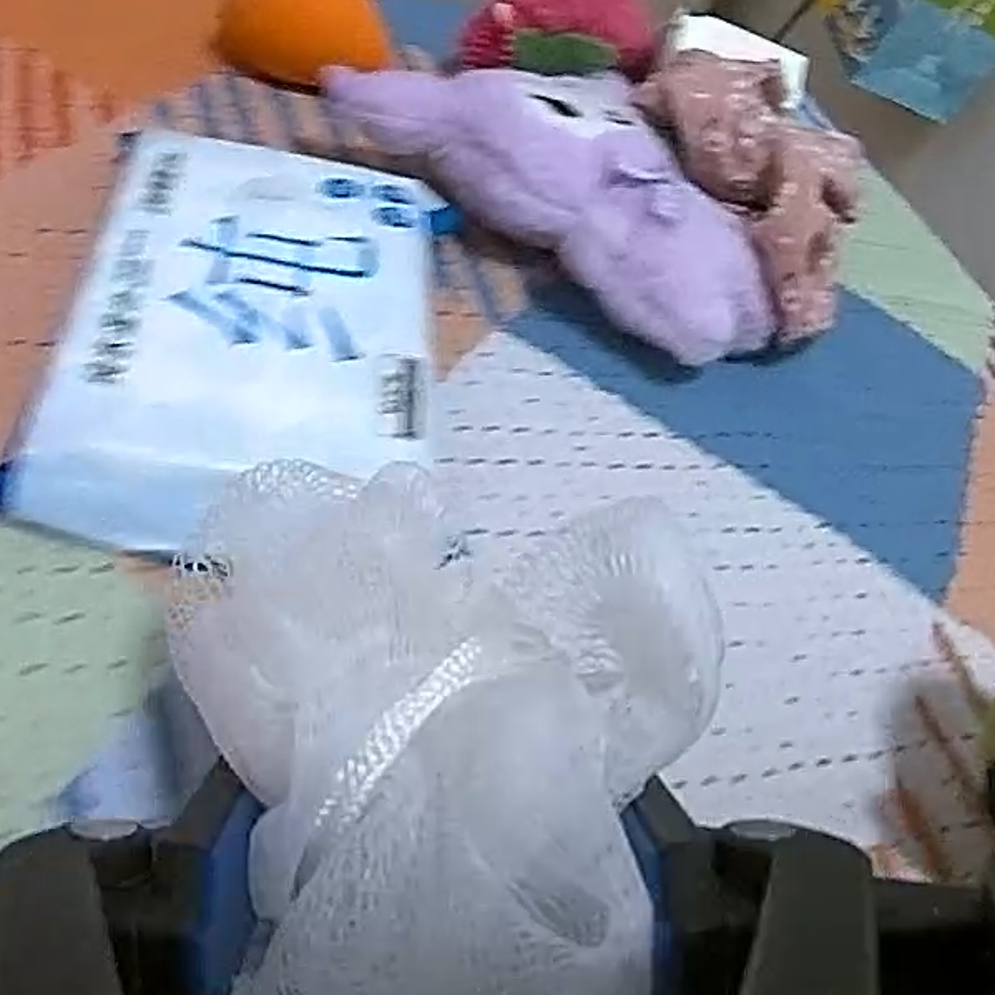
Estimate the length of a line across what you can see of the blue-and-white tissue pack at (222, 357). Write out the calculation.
True span ≈ 7.2 cm
Edge pixels: (64, 322), (432, 404)
Span in pixels = √((432 − 64)² + (404 − 322)²) = 377 px
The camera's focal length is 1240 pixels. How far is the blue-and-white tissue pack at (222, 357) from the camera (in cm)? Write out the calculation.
Distance from the camera = focal length × true span / span in pixels = 1240 × 7.2 / 377 = 23.7 cm
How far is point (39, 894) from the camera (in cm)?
9.3
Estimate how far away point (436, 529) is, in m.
0.152
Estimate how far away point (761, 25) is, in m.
1.212
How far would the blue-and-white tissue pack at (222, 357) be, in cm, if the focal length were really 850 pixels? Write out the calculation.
Distance from the camera = focal length × true span / span in pixels = 850 × 7.2 / 377 = 16.2 cm
